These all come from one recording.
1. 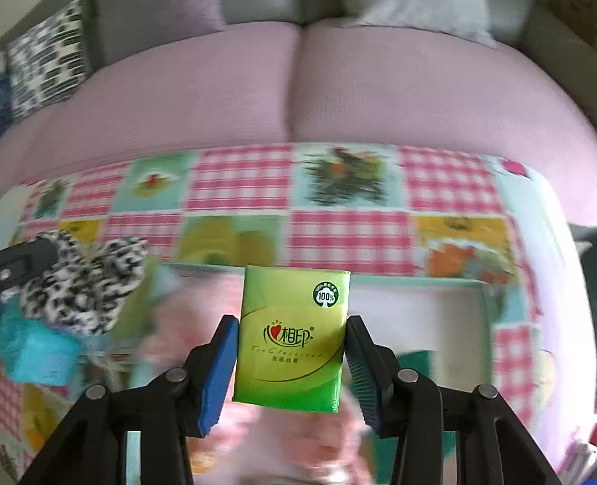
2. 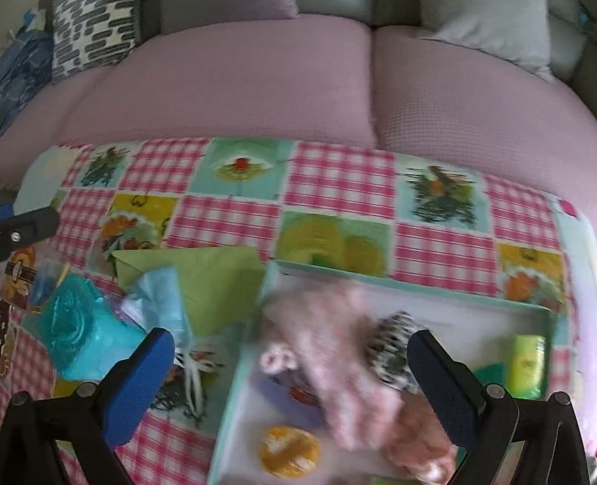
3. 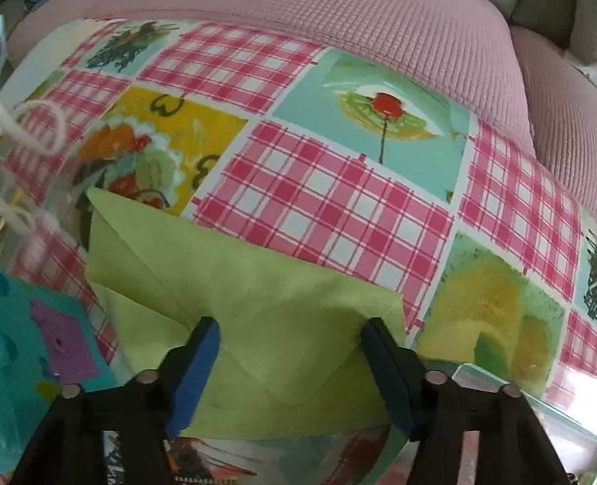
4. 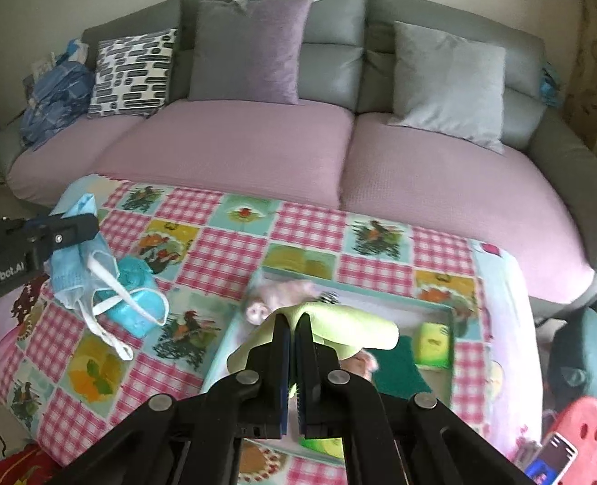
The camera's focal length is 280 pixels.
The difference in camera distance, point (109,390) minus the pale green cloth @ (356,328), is 15.0cm.
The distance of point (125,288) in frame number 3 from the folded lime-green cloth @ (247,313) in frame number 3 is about 6.6cm.
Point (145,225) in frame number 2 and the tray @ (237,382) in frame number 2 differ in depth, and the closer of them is the tray @ (237,382) in frame number 2.
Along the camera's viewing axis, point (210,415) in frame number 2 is 21.2cm out.
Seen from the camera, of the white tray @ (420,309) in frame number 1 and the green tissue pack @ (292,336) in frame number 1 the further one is the white tray.
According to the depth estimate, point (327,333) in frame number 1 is 11.1cm from the camera.
